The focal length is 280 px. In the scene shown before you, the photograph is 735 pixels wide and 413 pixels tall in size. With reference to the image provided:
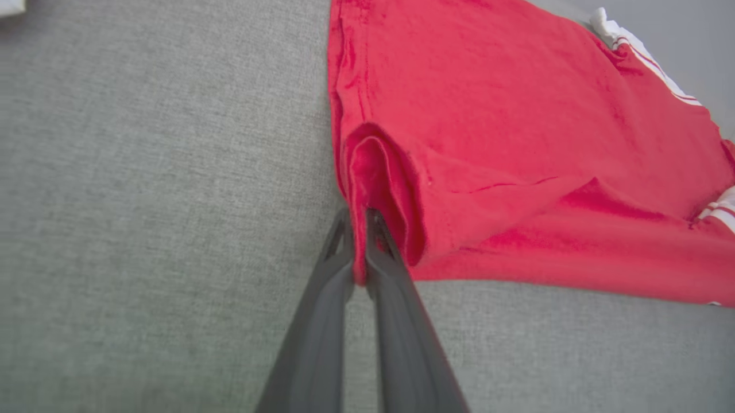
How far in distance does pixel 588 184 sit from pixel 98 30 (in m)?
0.28

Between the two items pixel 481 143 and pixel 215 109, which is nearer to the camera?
pixel 215 109

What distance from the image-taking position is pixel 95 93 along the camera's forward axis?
0.368 feet

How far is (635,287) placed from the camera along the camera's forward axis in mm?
166

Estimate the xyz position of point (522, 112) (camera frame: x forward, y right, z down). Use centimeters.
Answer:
(18.7, 10.6, -5.9)

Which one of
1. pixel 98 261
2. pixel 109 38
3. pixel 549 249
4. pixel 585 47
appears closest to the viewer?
pixel 98 261

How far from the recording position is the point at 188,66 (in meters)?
0.13

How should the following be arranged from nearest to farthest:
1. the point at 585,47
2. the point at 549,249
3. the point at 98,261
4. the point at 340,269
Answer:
the point at 340,269
the point at 98,261
the point at 549,249
the point at 585,47

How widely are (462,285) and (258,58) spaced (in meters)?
0.15

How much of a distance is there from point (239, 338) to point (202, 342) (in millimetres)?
13

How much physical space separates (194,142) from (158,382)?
3.62 inches

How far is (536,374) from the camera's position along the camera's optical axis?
135 mm

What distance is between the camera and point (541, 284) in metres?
0.15

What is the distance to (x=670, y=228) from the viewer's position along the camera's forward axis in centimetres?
18.7

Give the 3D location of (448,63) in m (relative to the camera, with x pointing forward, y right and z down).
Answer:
(0.181, 0.054, -0.090)

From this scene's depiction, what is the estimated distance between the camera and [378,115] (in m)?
0.15

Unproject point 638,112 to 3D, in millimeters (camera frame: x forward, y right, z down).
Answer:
(231, 237, -77)

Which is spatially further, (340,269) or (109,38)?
(109,38)

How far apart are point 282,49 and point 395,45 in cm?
7.0

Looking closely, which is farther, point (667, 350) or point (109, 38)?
point (667, 350)

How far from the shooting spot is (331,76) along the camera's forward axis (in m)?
0.14

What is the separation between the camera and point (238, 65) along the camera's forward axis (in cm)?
13.3

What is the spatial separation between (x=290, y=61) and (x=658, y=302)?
27.2cm
